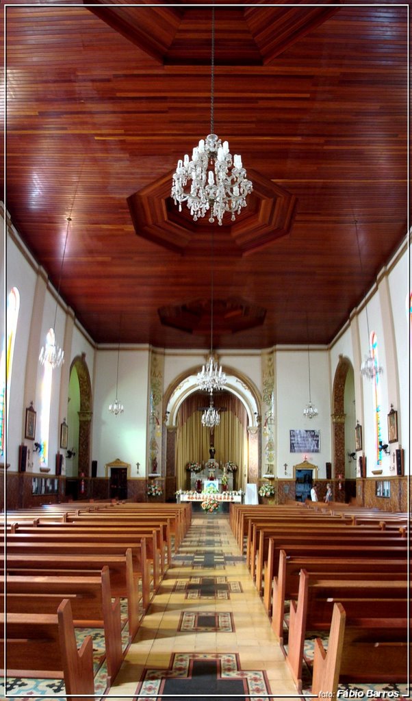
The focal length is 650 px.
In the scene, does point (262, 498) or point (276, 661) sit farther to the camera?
point (262, 498)

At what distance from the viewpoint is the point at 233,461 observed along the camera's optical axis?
33.8 m

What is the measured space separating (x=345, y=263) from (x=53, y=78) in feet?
29.3

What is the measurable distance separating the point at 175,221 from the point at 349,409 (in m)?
13.1

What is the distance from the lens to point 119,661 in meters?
4.45

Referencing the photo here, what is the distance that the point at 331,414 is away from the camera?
23.2 metres

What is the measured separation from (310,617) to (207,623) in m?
1.82

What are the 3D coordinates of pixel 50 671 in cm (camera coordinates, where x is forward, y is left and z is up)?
(324, 78, -161)

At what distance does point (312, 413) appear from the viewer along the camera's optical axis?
825 inches

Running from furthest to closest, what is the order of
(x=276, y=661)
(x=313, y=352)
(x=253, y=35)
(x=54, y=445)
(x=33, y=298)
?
1. (x=313, y=352)
2. (x=54, y=445)
3. (x=33, y=298)
4. (x=253, y=35)
5. (x=276, y=661)

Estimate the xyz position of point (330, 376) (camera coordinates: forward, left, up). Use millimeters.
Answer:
(23531, -4551, -935)

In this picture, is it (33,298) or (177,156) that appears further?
(33,298)

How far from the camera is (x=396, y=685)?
4098 millimetres

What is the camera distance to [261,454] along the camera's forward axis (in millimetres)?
24719

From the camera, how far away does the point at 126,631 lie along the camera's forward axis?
5625 millimetres

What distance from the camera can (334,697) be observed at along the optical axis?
3092 millimetres

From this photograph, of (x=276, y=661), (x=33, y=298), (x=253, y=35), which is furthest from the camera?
(x=33, y=298)

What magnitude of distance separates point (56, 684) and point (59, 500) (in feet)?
50.9

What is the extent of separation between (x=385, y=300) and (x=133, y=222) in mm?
6312

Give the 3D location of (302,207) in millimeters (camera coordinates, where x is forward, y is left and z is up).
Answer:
(12703, -1905, 2807)

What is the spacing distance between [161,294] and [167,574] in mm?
10751

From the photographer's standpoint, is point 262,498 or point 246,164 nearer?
point 246,164

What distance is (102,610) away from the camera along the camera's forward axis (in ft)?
13.2
